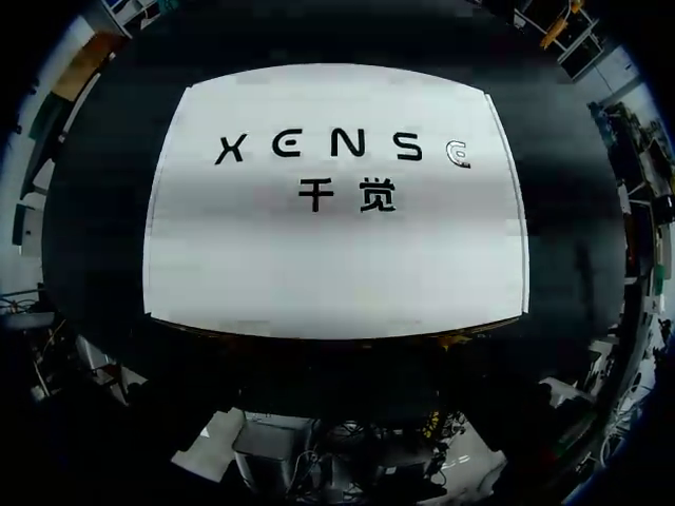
Q: Depth to the spot at pixel (x=200, y=295), please. Reply in plain English.
A: The depth is 7.1 cm.
Q: From the camera, how far is the spot at pixel (x=285, y=315)? Reply in plain English.
A: The spot at pixel (x=285, y=315) sits about 7.1 cm away.
Q: Distance of the spot at pixel (x=342, y=134) relative to the spot at pixel (x=447, y=322)? Reply in plain English.
A: roughly 8.3 cm
Q: Measure the spot at pixel (x=493, y=264) to the spot at pixel (x=420, y=169), straight line. Reply in plain English.
A: 5.0 cm
Q: Range to the spot at pixel (x=420, y=169)? Reply in plain English.
A: The spot at pixel (x=420, y=169) sits about 8.0 cm away.
Q: What's the distance to the spot at pixel (x=342, y=134) from the camera position? Reply in plain English.
A: 8.0 cm from the camera.
Q: Estimate how far from the lens the spot at pixel (x=447, y=322) is. Reply in plain English.
A: Depth: 7.3 cm.
Q: what's the real distance the spot at pixel (x=285, y=315) to the spot at pixel (x=421, y=325)
Reply in plain English.
A: Close to 4.8 cm.
